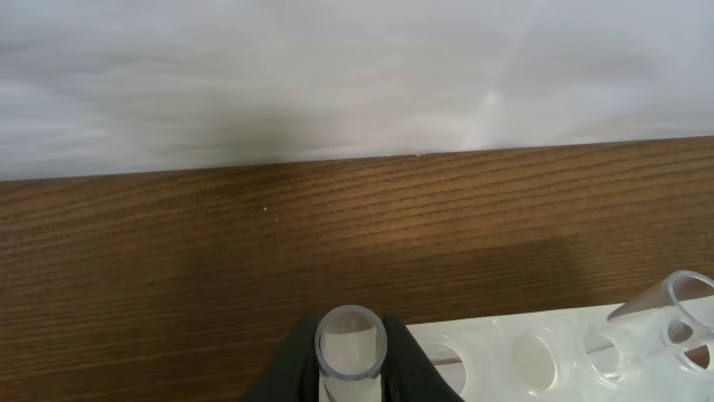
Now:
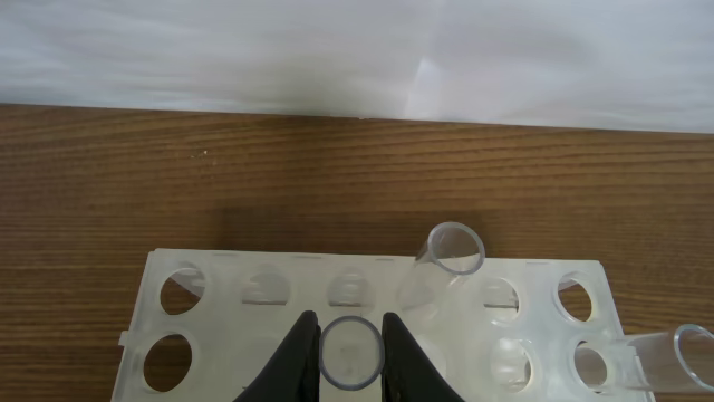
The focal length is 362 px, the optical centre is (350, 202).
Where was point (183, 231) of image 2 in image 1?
[258, 300]
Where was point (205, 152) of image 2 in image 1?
[264, 209]
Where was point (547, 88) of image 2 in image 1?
[606, 106]
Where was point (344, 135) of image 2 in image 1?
[404, 174]
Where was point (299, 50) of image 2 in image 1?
[365, 94]
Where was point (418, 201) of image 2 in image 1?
[497, 235]
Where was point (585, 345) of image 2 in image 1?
out of view
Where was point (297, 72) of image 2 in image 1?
[358, 115]
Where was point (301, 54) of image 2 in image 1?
[366, 97]
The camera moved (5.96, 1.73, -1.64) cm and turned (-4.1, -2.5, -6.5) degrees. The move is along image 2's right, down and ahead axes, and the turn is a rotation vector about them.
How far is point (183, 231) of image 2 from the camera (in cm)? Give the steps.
Match in image 1: (258, 300)
Lens distortion: small
Without the rotation = (258, 300) rotated by (4.1, 2.5, 6.5) degrees = (267, 262)
Parallax in x = 267 - 183 = 84 px
Pixels from centre = 267 - 350 = -83 px
Depth = (focal length * move right - pixels from centre * move ahead) / parallax = (362 * 5.96 - (-83) * (-1.64)) / 84 = (2157.52 - 136.12) / 84 = 2021.4 / 84 = 24.1 cm
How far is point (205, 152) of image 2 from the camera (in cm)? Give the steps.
Match in image 1: (264, 209)
Lens distortion: small
Without the rotation = (264, 209) rotated by (4.1, 2.5, 6.5) degrees = (282, 174)
Parallax in x = 282 - 205 = 77 px
Pixels from centre = 282 - 350 = -68 px
Depth = (focal length * move right - pixels from centre * move ahead) / parallax = (362 * 5.96 - (-68) * (-1.64)) / 77 = (2157.52 - 111.52) / 77 = 2046 / 77 = 26.6 cm
